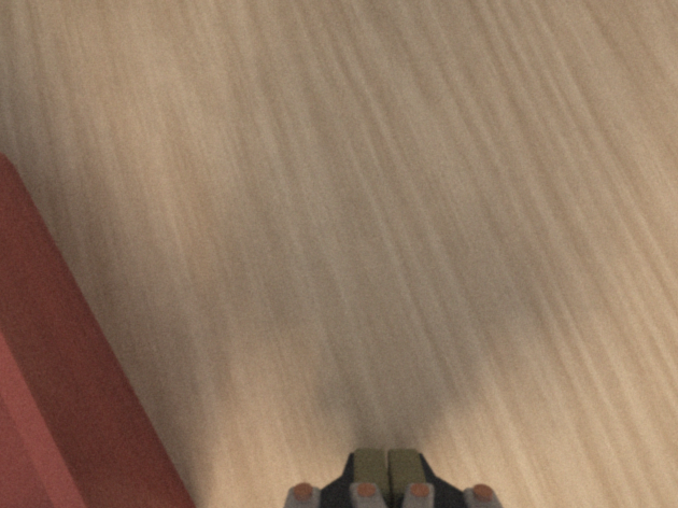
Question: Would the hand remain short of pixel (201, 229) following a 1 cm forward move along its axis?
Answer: Yes.

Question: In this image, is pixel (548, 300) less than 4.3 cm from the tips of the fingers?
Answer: No.

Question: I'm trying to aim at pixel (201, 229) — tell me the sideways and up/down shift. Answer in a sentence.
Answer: Shift it 6.3 cm to the left and 7.2 cm up.

